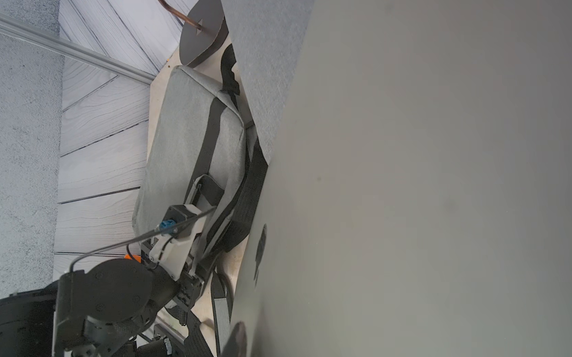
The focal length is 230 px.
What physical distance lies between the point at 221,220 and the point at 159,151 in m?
0.28

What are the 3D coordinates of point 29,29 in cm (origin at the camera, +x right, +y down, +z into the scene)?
(-65.6, -35.6, 55.9)

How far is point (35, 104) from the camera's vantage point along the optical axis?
0.61 metres

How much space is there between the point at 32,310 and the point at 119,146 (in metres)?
0.65

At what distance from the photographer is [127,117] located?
746mm

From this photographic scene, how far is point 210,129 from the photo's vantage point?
1.242 feet

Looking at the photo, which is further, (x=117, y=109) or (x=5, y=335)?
(x=117, y=109)

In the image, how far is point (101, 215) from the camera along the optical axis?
664mm

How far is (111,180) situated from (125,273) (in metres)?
0.64

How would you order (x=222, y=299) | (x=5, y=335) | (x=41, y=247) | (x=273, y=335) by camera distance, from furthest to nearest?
(x=41, y=247) > (x=222, y=299) > (x=5, y=335) > (x=273, y=335)

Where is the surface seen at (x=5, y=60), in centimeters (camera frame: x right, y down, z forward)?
(-74.6, -29.4, 57.5)

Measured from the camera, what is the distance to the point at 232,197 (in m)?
0.33

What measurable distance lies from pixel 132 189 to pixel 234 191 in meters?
0.59

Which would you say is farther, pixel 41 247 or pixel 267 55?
pixel 41 247

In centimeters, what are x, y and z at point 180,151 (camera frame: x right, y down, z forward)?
(-20.7, -4.8, 43.8)

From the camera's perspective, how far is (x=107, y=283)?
0.639 feet

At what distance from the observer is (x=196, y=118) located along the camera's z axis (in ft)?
1.33

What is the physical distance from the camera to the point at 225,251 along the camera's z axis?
371mm

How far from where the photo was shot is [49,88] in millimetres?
639

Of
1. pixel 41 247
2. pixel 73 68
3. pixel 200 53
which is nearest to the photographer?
pixel 200 53

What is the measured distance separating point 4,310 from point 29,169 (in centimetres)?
61.7

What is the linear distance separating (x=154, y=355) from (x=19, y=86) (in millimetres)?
749

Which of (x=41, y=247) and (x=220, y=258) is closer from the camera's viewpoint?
(x=220, y=258)
